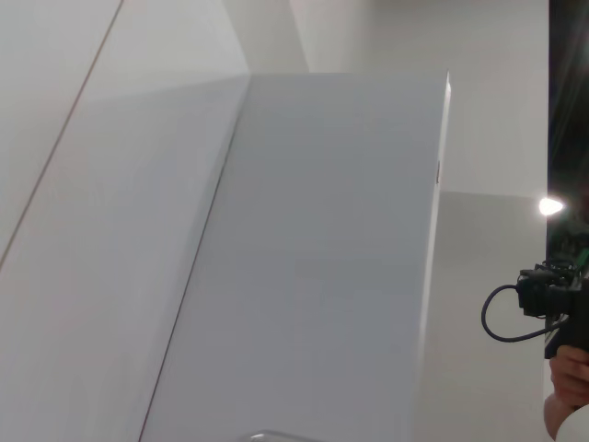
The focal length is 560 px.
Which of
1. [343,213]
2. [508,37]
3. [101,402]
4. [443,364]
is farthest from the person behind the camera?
[508,37]

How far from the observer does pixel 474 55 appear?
2.194m

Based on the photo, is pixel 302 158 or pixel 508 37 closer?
pixel 302 158

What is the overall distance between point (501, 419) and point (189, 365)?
3.596 feet

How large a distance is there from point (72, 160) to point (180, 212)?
25.3 centimetres

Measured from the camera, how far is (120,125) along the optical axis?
72.4 centimetres

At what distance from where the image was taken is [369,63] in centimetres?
227.3

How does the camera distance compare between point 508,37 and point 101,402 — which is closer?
point 101,402

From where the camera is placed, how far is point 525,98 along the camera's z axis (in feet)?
6.734

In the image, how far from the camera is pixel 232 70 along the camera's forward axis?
1.032 meters

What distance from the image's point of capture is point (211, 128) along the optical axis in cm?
96.1

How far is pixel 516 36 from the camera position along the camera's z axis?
2.199 metres

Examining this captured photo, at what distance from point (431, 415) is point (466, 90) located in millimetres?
1191

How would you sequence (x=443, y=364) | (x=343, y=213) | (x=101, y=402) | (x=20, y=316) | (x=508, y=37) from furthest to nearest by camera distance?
(x=508, y=37) → (x=443, y=364) → (x=343, y=213) → (x=101, y=402) → (x=20, y=316)

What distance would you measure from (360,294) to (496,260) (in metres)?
1.103

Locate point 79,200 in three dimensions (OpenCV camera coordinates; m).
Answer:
(-0.243, -0.027, 0.657)

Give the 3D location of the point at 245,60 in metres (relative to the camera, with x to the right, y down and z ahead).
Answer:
(-0.083, -0.316, 1.089)

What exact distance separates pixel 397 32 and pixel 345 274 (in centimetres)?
173.4

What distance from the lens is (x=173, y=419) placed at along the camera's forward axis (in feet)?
2.661

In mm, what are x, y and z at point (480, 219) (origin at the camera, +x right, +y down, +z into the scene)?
(637, -13, 1867)

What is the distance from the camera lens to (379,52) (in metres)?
2.285

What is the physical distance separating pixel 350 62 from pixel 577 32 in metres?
2.001
